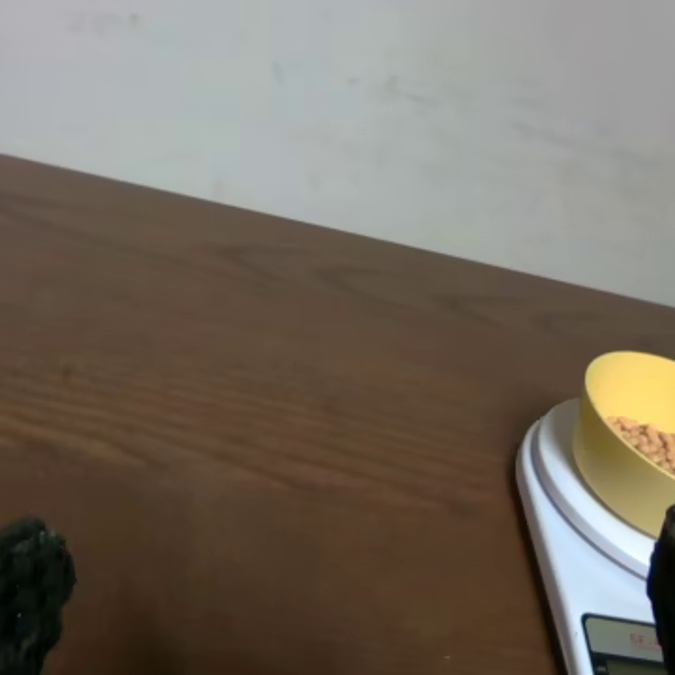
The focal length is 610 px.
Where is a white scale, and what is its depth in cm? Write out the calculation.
Position in the image: (591, 550)
Opposite edges: (538, 557), (638, 530)
Span in the image = sqrt((638 - 538)^2 + (557 - 530)^2) = 104 px
True span: about 5.1 cm
Distance from the camera = focal length * true span / span in the image = 610 * 5.1 / 104 = 29.9 cm
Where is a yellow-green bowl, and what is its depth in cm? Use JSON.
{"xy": [645, 387], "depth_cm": 37.0}
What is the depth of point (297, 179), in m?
0.588
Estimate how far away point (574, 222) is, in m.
0.626
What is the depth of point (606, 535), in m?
0.300
